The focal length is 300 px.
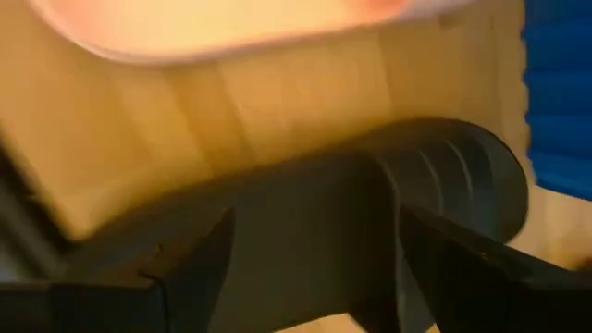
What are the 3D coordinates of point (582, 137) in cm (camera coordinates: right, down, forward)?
(20.0, -2.0, 20.5)

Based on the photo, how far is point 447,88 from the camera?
0.200m

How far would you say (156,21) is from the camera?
13.1 cm

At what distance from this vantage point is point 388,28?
0.175 metres

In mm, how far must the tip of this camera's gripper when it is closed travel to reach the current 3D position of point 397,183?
44

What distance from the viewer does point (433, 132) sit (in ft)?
0.540

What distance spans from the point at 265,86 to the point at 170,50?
49 millimetres

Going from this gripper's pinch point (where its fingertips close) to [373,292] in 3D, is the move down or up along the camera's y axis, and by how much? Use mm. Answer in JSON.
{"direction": "down", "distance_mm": 58}

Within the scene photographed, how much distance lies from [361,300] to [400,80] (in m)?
0.138

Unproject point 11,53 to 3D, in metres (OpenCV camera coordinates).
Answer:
(-0.119, -0.048, 0.124)

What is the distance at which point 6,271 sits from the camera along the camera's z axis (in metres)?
0.137

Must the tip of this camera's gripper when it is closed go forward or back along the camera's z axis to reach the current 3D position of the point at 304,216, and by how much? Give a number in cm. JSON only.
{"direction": "forward", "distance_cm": 4.4}

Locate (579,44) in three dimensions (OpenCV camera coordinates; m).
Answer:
(0.176, -0.075, 0.183)

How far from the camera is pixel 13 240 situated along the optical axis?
0.136 meters

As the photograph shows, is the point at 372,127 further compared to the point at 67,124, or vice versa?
the point at 372,127

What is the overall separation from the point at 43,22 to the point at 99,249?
0.328 ft

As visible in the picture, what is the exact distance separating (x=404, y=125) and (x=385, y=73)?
3.5 cm

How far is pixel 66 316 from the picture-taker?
0.036 meters

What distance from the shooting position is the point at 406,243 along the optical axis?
0.101 m

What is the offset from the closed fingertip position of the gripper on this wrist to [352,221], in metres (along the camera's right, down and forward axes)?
(0.020, 0.011, 0.051)

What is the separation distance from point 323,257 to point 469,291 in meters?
0.098

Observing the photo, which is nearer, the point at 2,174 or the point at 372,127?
the point at 2,174

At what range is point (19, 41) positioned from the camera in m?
0.124

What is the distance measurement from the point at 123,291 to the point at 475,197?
165 mm
